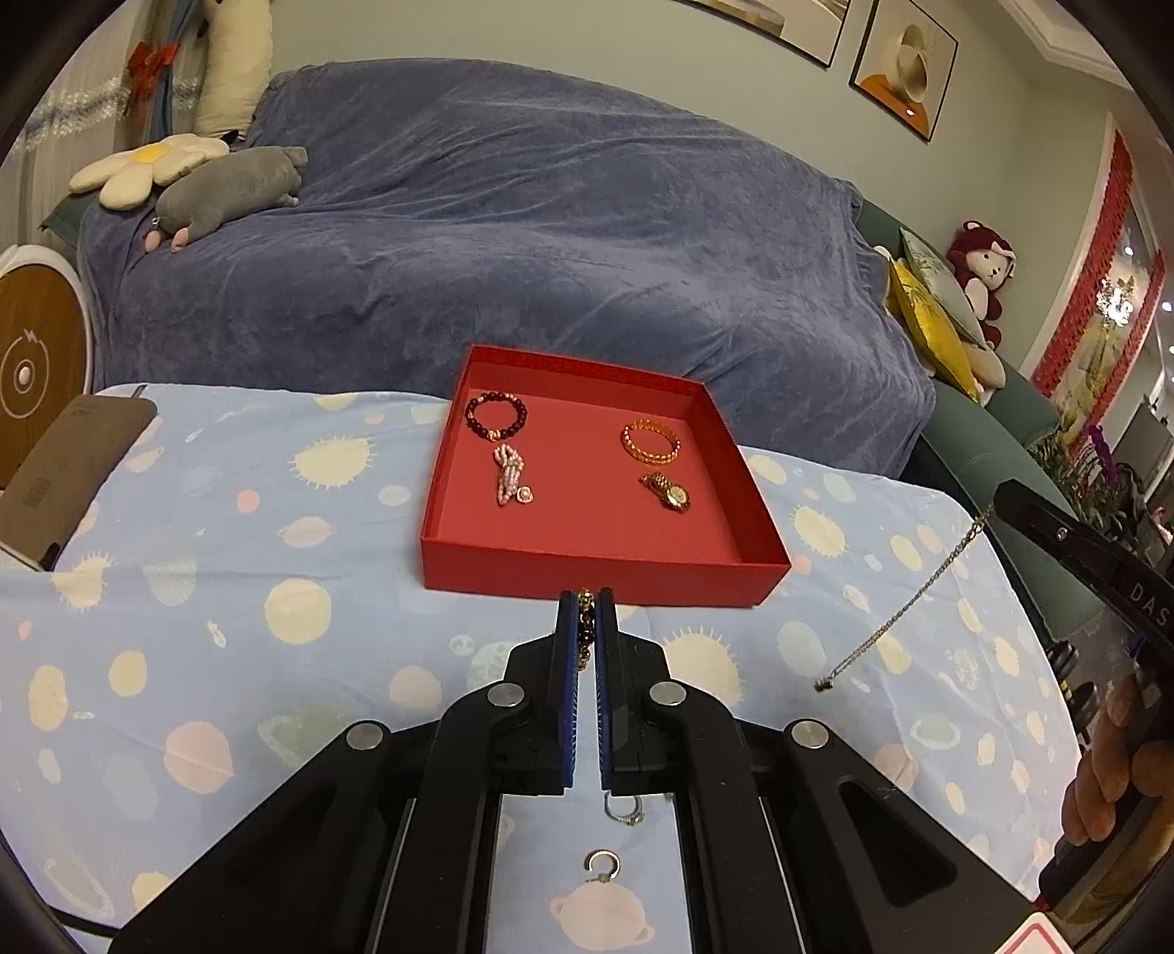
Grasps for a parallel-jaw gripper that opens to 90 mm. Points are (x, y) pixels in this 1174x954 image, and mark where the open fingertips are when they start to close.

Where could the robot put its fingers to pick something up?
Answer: [[486, 472], [534, 475]]

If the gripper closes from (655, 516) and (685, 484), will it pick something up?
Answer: Yes

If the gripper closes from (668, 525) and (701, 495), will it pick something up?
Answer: No

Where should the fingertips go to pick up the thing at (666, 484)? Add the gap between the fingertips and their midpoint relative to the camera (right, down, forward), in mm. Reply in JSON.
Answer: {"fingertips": [[646, 510], [677, 478]], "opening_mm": 58, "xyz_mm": [61, 0, 384]}

